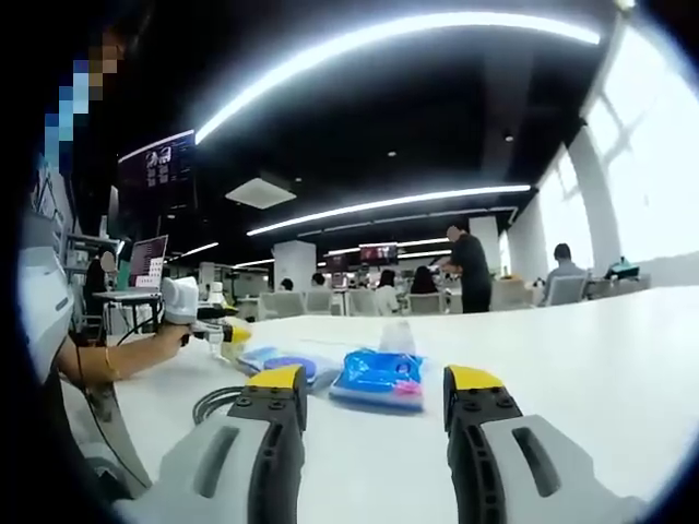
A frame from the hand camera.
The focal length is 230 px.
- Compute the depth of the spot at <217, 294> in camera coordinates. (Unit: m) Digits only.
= 0.46
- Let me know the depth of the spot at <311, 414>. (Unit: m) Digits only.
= 0.24
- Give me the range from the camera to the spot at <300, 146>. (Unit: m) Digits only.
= 2.89
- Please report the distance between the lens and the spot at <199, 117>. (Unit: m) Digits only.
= 1.68
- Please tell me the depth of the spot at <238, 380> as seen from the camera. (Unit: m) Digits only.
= 0.32
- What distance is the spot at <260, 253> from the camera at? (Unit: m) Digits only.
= 4.99
